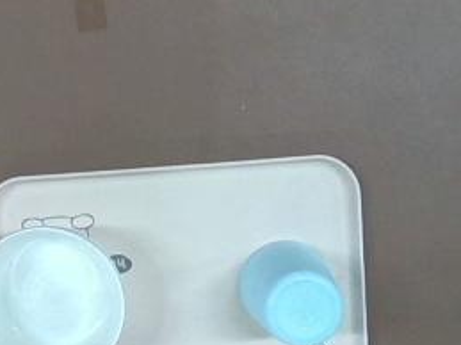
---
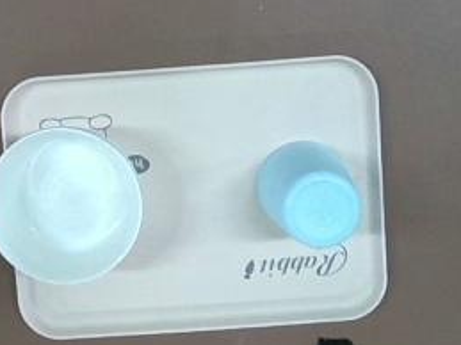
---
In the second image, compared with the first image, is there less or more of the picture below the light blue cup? More
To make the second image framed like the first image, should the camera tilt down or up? Up
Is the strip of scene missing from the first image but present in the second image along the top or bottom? Bottom
